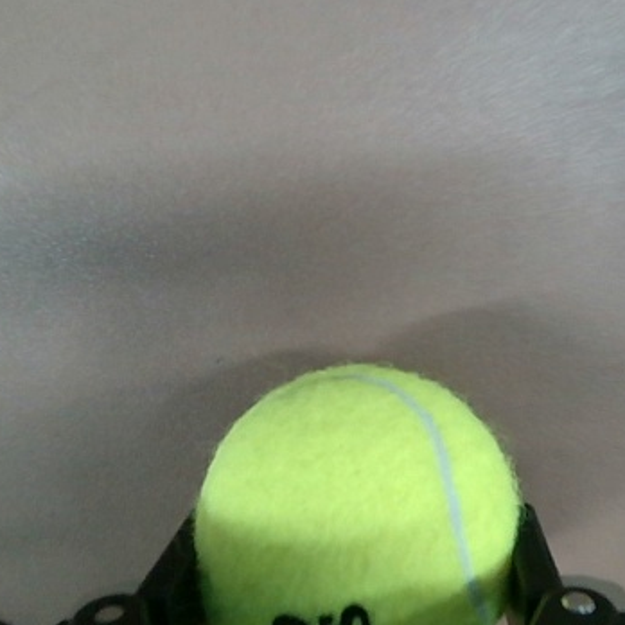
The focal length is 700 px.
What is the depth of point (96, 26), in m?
0.169
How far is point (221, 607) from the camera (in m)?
0.122
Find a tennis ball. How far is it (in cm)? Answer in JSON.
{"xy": [358, 509], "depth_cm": 11.3}
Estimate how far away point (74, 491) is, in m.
0.189
